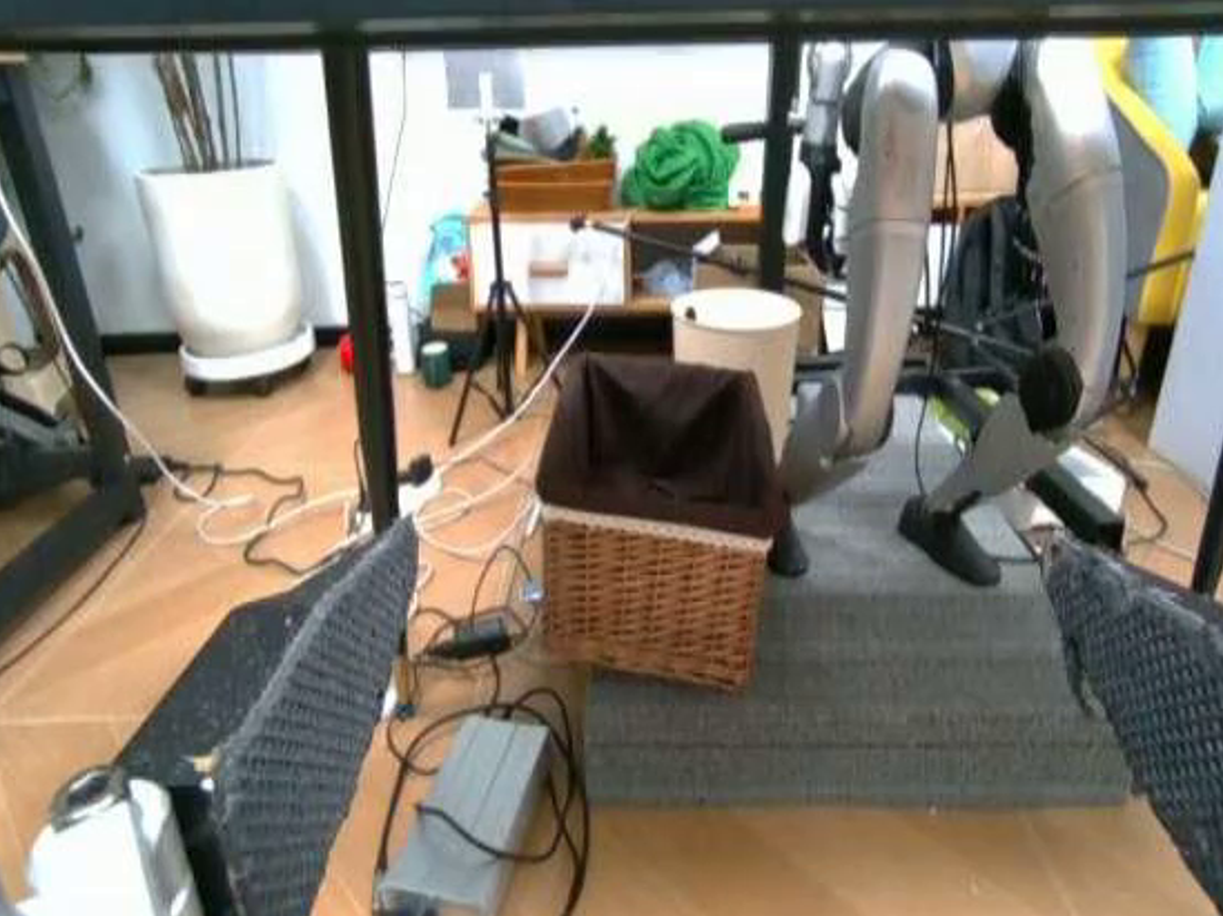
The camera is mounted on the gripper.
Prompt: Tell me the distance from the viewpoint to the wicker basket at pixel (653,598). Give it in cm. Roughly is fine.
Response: 96

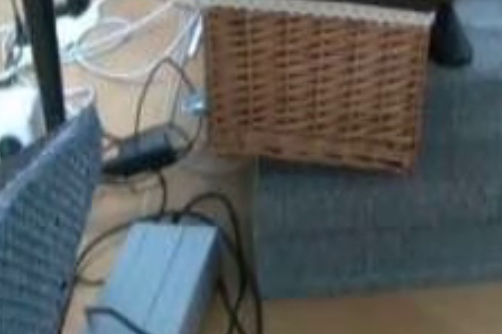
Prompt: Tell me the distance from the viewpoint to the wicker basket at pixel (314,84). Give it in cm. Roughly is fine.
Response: 96

